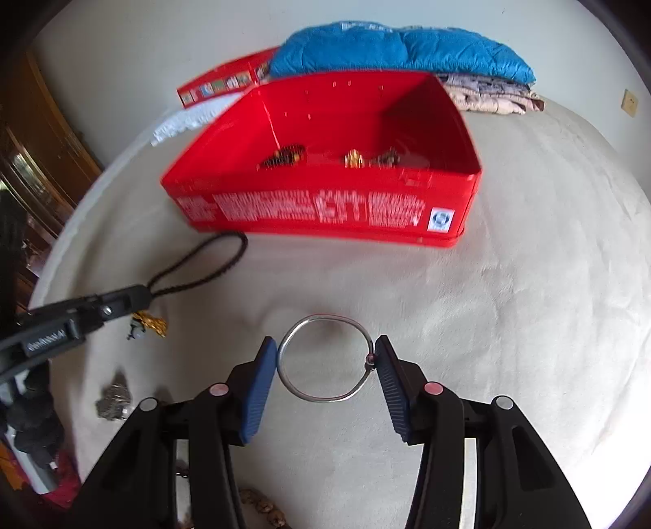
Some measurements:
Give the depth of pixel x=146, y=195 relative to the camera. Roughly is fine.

around 30 cm

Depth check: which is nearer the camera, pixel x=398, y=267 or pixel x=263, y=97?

pixel x=398, y=267

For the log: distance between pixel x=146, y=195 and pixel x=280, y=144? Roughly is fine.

around 22 cm

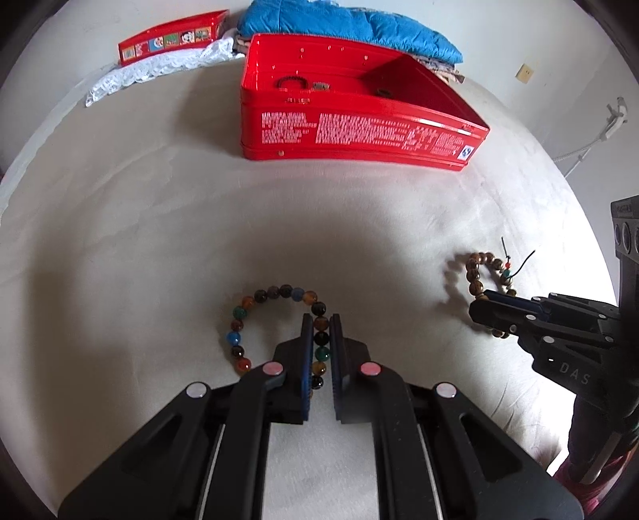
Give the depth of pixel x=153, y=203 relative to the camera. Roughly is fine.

around 16 cm

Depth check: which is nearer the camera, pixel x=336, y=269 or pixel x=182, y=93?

pixel x=336, y=269

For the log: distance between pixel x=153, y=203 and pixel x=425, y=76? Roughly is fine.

around 38 cm

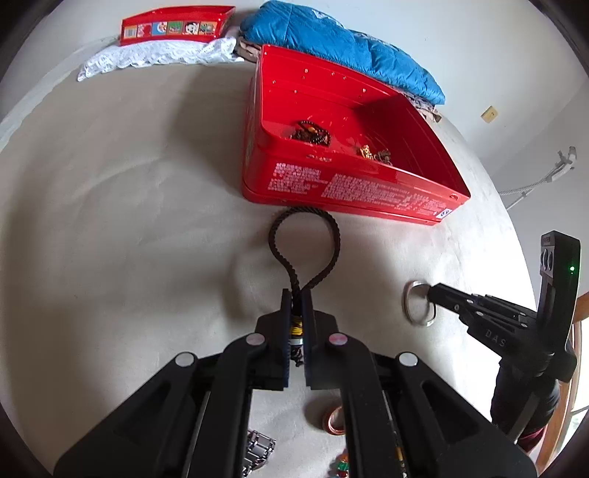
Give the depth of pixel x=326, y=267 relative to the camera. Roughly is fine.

around 17 cm

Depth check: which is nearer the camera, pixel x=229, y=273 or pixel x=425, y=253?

pixel x=229, y=273

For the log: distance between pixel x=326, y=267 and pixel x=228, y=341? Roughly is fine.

around 9 cm

